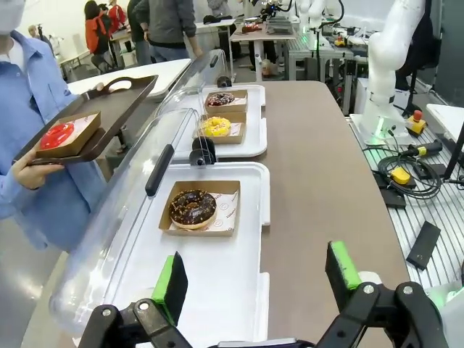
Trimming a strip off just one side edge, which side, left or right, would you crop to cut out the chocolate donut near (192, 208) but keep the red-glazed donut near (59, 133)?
Right
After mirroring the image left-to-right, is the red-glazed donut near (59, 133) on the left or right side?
Right
